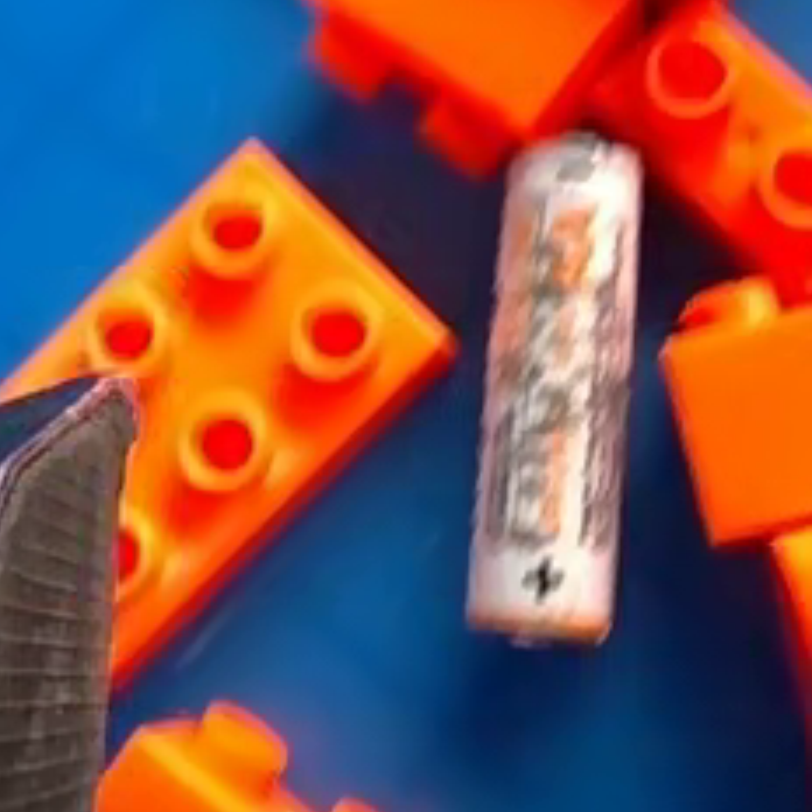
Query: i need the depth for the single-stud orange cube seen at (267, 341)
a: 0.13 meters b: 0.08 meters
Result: a
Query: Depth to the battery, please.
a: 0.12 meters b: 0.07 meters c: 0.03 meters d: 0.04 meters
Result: a
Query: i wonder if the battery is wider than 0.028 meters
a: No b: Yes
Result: a
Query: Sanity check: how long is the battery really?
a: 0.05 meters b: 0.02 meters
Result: a
